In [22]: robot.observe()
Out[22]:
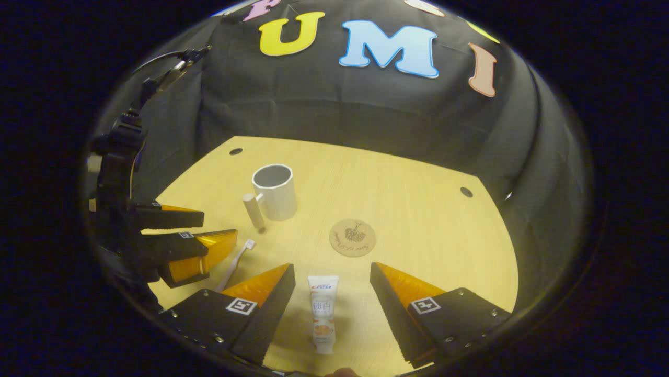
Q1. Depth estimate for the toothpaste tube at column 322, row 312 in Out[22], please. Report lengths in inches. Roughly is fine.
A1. 7 inches

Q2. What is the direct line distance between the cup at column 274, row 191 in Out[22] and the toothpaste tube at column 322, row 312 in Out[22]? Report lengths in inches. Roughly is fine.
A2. 9 inches

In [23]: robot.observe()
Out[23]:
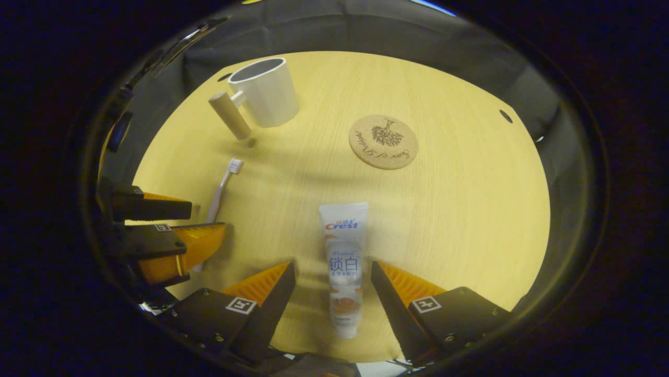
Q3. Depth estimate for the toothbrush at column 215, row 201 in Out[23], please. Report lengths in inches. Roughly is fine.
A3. 7 inches

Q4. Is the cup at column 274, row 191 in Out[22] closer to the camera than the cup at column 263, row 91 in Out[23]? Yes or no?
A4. no

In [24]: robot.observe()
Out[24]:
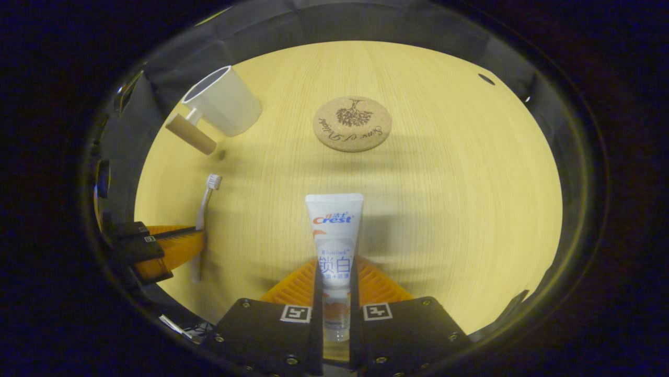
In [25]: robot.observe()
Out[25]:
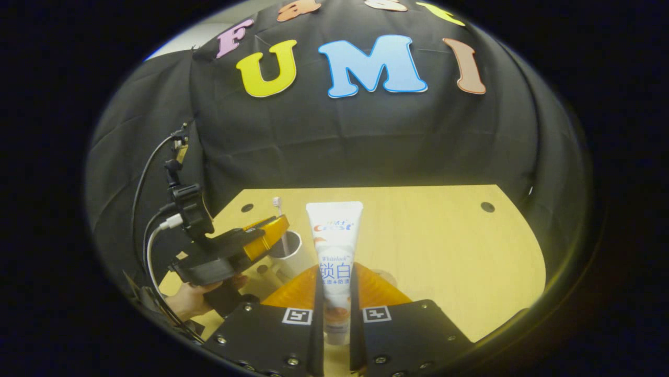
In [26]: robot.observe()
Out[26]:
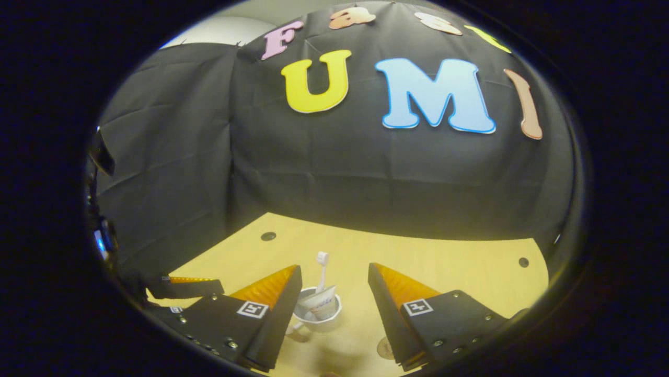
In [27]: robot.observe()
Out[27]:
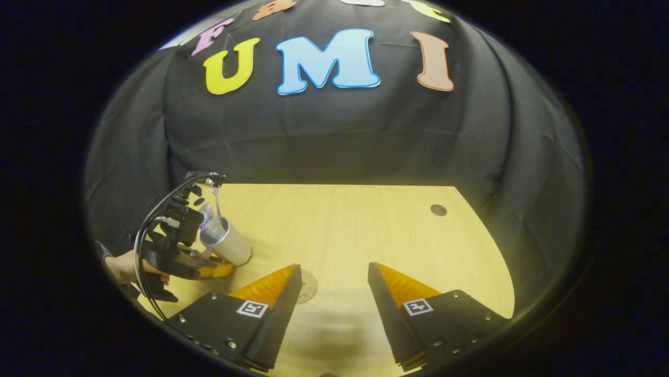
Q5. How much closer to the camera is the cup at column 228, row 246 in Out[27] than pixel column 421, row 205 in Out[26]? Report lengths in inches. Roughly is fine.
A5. 10 inches

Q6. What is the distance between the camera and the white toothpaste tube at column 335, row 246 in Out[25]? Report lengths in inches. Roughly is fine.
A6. 5 inches

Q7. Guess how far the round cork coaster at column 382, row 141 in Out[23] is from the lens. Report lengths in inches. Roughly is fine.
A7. 8 inches

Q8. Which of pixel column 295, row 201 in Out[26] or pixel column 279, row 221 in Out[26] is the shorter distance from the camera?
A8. pixel column 279, row 221 in Out[26]

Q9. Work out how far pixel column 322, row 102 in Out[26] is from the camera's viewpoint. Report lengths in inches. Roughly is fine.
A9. 21 inches

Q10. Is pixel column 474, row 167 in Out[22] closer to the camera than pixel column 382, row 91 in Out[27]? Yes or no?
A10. no

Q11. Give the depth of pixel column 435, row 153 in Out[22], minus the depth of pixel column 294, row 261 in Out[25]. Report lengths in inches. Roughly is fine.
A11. 14 inches

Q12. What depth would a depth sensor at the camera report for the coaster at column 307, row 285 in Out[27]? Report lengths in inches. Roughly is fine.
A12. 10 inches

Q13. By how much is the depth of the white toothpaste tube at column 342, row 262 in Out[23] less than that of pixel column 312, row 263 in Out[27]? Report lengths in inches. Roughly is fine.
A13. 7 inches

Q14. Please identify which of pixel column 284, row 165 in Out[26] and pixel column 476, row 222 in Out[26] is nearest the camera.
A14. pixel column 476, row 222 in Out[26]

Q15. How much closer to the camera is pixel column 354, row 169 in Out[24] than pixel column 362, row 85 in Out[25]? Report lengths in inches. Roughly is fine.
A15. 12 inches

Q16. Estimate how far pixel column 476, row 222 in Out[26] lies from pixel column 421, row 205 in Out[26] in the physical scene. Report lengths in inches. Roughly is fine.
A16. 9 inches

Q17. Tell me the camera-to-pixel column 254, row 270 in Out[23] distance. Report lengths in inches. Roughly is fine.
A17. 6 inches

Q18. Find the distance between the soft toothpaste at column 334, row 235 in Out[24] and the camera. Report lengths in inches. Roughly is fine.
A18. 5 inches

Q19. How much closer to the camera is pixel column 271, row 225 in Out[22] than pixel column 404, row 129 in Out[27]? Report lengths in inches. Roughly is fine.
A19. 8 inches

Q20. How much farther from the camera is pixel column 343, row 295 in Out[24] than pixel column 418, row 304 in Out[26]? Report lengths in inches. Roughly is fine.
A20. 2 inches

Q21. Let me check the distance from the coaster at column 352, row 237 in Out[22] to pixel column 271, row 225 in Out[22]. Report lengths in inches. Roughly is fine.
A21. 6 inches

